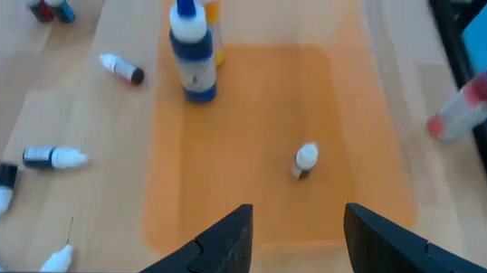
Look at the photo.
How far left/right, up/down and in/out from the fingertips is the red bottle at (479,89)? Tell me briefly.

The red bottle at (479,89) is 177 mm to the right, 32 mm up and 165 mm forward.

Quick one: depth of the small white-capped bottle at (304,161)? Tell me briefly.

249 mm.

To get my fingers lined up with the small white-capped bottle at (304,161), which way and how far do I move sideways? Tell me briefly.

That's 23 mm to the right.

